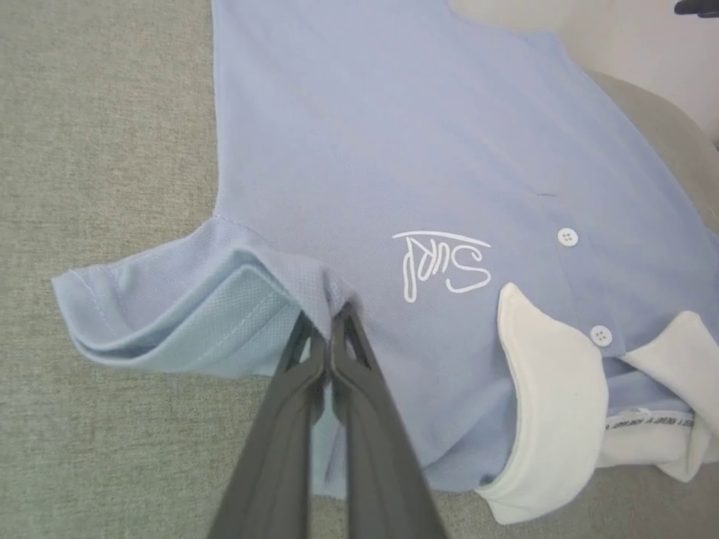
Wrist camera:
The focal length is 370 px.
Depth estimate for the shirt at (389,150), please. (in mm) No need to be exact. Return JSON. Answer: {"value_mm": 219}
What's the distance from my viewpoint to the spot at (713,454)? (in mm) No need to be exact. Return JSON. Answer: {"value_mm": 222}
Tell me the distance from the viewpoint to the spot at (191,398). (in mm) No need to be exact. Return JSON. Answer: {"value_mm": 136}
Say which is nearer to the lens: the spot at (688,49) or the spot at (571,228). Return JSON. Answer: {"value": "spot at (571,228)"}
Which has more distance from the camera: the spot at (166,384) or the spot at (136,57)? Return JSON. Answer: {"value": "spot at (136,57)"}
Determine the distance from the shirt at (389,150) to the spot at (388,430). (in mm) No need to be exact. Return JSON. Answer: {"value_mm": 184}
distance from camera to the spot at (388,430)? (in mm) No need to be exact. Return JSON. Answer: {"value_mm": 65}
Measure the straight-line distance from the spot at (166,384) to the spot at (713,454). (in mm) No need to be exact. Return JSON. Answer: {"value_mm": 318}
